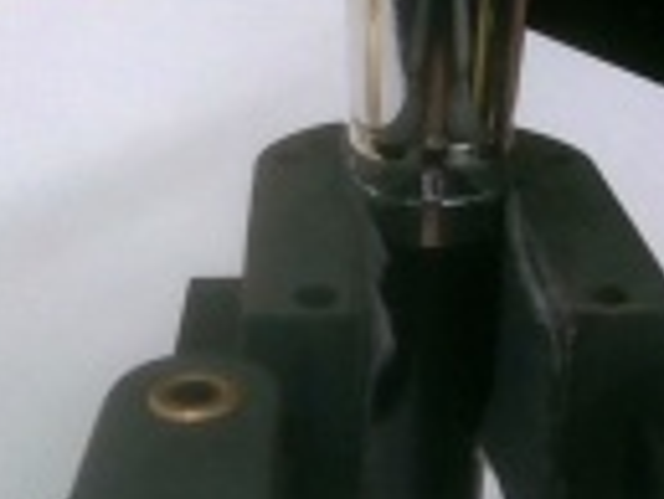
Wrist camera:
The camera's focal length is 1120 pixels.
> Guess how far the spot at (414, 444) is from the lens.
9.1cm
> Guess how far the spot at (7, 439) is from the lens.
28.4cm
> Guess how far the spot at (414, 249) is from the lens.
8.3cm
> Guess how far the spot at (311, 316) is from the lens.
6.8cm
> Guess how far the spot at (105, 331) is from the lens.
32.1cm
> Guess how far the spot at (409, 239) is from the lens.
8.2cm
